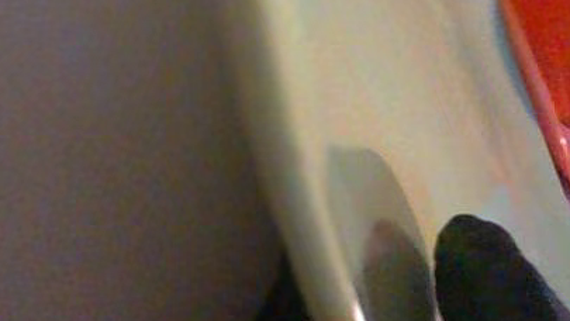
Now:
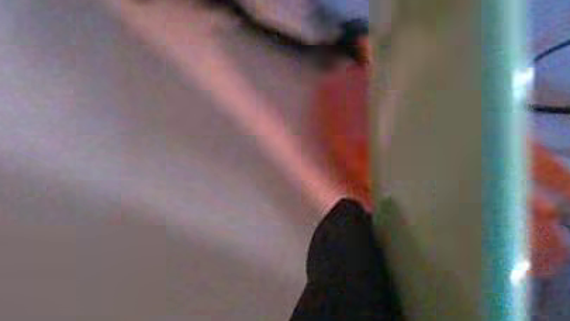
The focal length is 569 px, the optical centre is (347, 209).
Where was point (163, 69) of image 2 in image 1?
out of view
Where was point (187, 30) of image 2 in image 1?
out of view
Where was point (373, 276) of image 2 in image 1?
on the gripper
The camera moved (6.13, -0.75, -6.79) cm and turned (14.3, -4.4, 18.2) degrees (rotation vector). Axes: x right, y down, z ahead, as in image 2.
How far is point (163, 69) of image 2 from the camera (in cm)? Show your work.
Match in image 1: out of view, so can't triangulate
Depth by eye ≈ 29.7 cm
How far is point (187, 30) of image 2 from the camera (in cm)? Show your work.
Match in image 1: out of view, so can't triangulate
Depth by eye ≈ 34.6 cm
